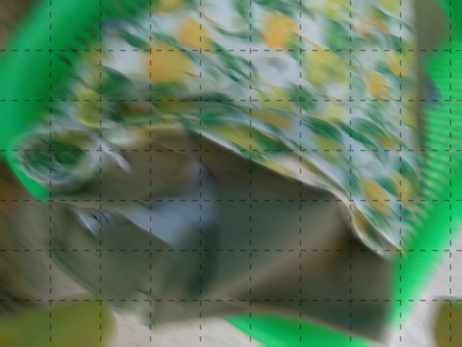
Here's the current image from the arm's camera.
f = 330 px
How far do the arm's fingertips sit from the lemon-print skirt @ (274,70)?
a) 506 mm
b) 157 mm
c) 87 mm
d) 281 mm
b)

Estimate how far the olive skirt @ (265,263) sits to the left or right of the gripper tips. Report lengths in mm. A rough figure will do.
2 mm left.

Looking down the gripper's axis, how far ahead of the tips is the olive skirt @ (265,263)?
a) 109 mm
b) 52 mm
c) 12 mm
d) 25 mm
b)

